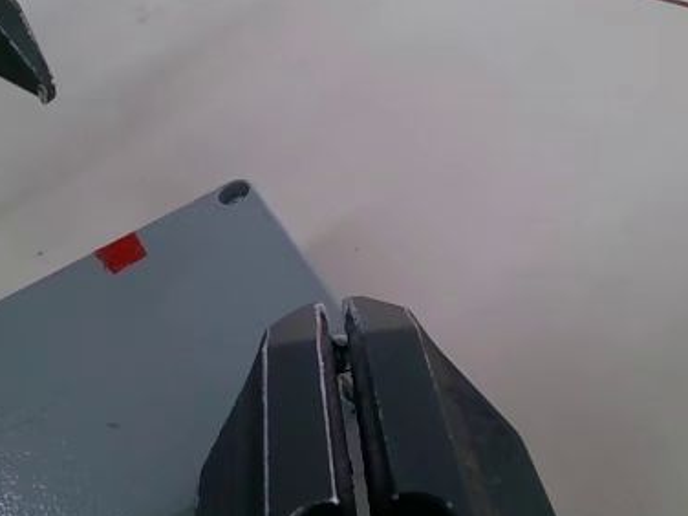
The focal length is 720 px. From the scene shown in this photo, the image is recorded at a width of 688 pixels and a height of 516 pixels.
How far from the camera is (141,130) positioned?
0.926ft

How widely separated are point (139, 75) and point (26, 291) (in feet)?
0.65

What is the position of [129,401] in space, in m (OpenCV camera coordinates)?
(-0.035, 0.023, 0.113)

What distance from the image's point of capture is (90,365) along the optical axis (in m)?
0.12

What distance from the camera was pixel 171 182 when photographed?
0.26 m

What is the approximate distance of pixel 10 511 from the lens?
0.10 m

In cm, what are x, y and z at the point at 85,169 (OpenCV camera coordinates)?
(-10.0, -3.4, 27.0)

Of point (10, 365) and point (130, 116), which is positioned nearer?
point (10, 365)

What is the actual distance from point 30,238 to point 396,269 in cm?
13.2

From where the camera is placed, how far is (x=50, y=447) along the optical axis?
0.355ft

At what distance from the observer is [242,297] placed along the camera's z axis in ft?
0.42

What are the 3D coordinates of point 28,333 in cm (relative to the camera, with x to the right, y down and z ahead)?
(-5.9, 1.4, 12.8)

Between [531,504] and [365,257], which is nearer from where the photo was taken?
[531,504]

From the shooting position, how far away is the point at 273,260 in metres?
0.14

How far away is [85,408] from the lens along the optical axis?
0.11 metres

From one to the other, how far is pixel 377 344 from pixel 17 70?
123mm

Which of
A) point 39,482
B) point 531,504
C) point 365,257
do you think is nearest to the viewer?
point 531,504

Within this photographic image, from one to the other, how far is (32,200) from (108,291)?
5.88 inches

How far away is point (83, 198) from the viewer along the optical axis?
0.26 m

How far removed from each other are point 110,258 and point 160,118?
0.16 m

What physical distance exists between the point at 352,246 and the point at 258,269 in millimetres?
85

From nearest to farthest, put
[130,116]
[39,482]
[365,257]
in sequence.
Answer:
[39,482] < [365,257] < [130,116]

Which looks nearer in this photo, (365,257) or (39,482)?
(39,482)
